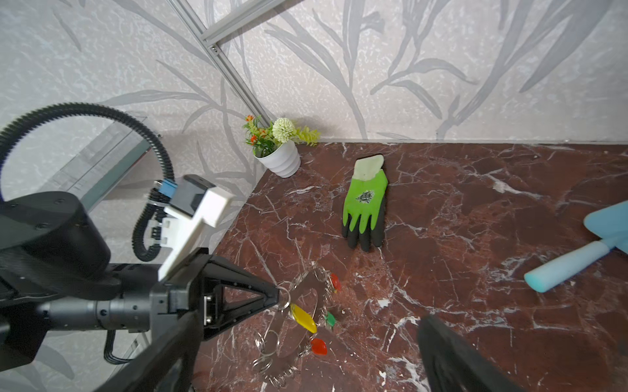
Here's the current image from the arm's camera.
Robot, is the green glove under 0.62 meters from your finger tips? yep
